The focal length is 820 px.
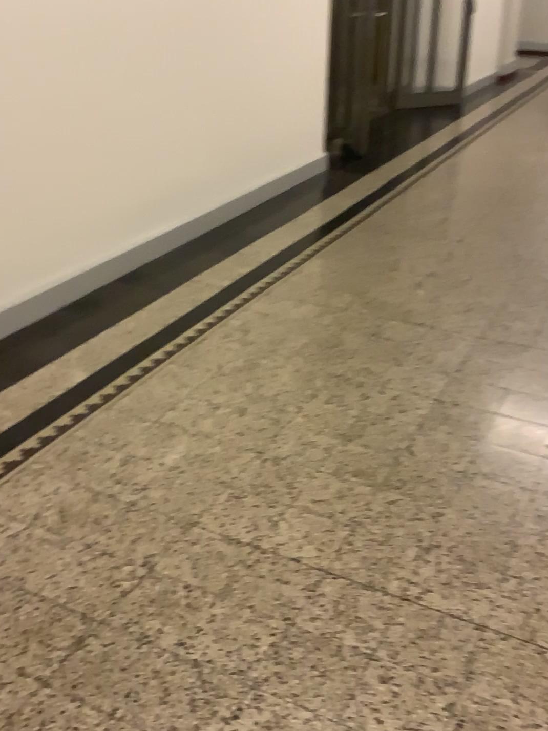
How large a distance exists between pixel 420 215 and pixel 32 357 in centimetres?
262

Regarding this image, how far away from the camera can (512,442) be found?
8.78 feet

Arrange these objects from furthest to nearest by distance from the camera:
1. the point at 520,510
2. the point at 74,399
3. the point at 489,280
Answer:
the point at 489,280 → the point at 74,399 → the point at 520,510

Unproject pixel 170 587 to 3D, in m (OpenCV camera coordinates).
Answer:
(-0.25, 0.55, 2.06)

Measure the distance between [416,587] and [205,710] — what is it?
0.61 metres

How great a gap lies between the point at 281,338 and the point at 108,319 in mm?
758

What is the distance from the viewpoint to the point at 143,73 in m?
3.69

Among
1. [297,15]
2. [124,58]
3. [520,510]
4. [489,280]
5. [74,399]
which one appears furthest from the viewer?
[297,15]

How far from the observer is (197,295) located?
374cm

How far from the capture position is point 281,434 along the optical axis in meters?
2.70

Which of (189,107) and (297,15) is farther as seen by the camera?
(297,15)

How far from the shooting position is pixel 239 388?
9.74 ft

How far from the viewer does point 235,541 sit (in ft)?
7.30

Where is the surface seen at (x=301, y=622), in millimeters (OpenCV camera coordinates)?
(63, 597, 1965)

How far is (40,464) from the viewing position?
253 centimetres

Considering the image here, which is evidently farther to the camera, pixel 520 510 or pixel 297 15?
pixel 297 15

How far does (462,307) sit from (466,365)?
57cm

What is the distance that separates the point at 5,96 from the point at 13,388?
1091 millimetres

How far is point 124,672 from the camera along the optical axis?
1827 mm

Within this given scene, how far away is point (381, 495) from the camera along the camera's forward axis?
2.41m

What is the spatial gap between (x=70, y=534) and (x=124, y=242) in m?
1.95

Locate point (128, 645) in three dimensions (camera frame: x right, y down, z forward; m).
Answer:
(-0.33, 0.63, 1.89)

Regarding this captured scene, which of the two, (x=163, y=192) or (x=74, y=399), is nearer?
(x=74, y=399)
